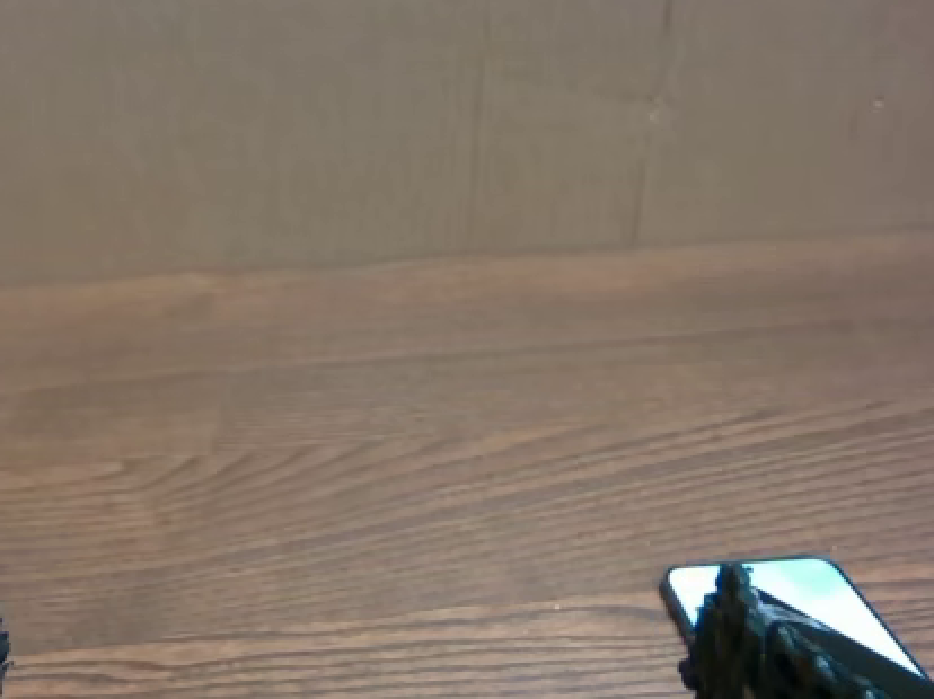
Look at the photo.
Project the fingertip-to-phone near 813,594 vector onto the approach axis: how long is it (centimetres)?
approx. 15.1 centimetres
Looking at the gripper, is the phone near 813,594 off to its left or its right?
right
